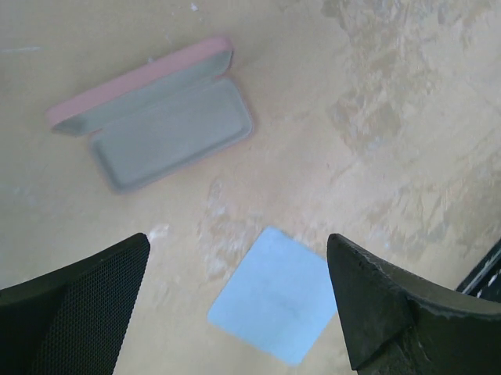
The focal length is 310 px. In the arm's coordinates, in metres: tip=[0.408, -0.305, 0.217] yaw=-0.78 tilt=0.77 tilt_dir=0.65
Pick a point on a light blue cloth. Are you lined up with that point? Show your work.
Light blue cloth: pixel (275, 304)
Where the gripper would land if lowered vertically: (221, 200)
Offset right in the picture: about 0.064 m
Offset up in the picture: about -0.129 m
Picture right, in the arm's axes = (cos(yaw), sin(yaw)) = (cos(-0.78), sin(-0.78)) = (0.711, -0.703)
Picture up, in the arm's axes = (-sin(yaw), cos(yaw)) = (0.703, 0.711)
Move = offset right * picture right + offset up * picture up = 0.064 * (0.711, -0.703) + (-0.129) * (0.703, 0.711) = (-0.045, -0.137) m
Goal = tip + move = (0.408, -0.305) + (-0.045, -0.137) = (0.363, -0.442) m
Length of the move = sqrt((-0.045)^2 + (-0.137)^2) = 0.144 m
Lined up (within 0.02 m)? 0.144 >= 0.02, so no
